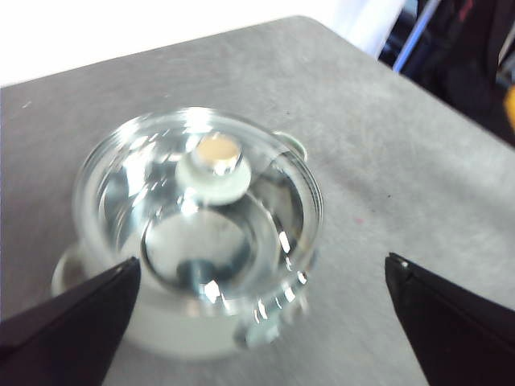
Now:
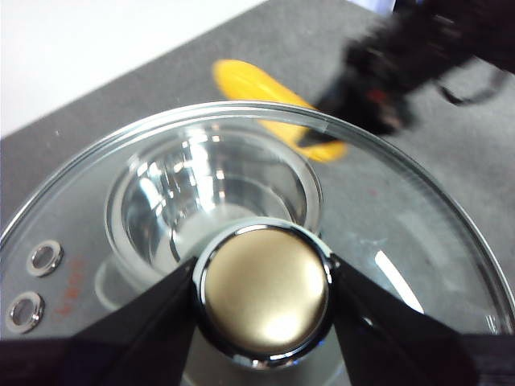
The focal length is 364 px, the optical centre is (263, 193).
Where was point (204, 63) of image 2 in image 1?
[199, 66]
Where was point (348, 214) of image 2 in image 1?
[331, 237]
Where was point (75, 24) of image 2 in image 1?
out of view
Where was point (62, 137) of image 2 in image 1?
[32, 109]
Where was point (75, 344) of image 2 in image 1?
on the gripper
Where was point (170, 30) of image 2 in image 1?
[169, 27]
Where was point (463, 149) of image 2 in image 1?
[444, 192]
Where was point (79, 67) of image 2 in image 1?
[66, 41]
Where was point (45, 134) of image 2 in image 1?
[13, 104]
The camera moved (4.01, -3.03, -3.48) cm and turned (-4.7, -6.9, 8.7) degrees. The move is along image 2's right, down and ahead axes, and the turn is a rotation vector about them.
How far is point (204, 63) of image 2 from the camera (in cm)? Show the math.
Same point in image 1: (199, 66)
Lens distortion: small
Corrected for the turn = (199, 66) rotated by (4.7, 6.9, -8.7) degrees = (221, 42)
Parallax in y = 42 - 63 = -21 px
Pixels from centre = 42 - 193 = -151 px
Depth = (focal length · move down - pixels from centre · move ahead) / parallax = (364 · (-3.03) - (-151) · (-3.48)) / (-21) = (-1102.92 - 525.48) / (-21) = -1628.4 / (-21) = 77.5 cm
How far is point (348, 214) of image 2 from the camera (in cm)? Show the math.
Same point in image 1: (331, 237)
Lens distortion: small
Corrected for the turn = (331, 237) rotated by (4.7, 6.9, -8.7) degrees = (381, 193)
Parallax in x = 381 - 348 = 33 px
Pixels from centre = 381 - 263 = 118 px
Depth = (focal length · move right - pixels from centre · move ahead) / parallax = (364 · 4.01 - 118 · (-3.48)) / 33 = (1459.64 - (-410.64)) / 33 = 1870.28 / 33 = 56.7 cm
